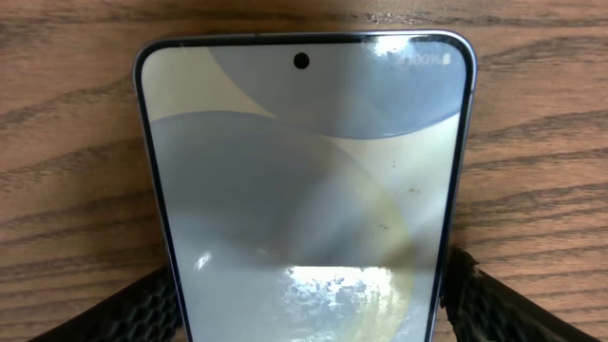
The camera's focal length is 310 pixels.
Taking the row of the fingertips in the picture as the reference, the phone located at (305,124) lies above it.
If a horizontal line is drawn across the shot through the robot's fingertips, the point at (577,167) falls above it.
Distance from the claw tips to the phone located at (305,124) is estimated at 5.0 centimeters.
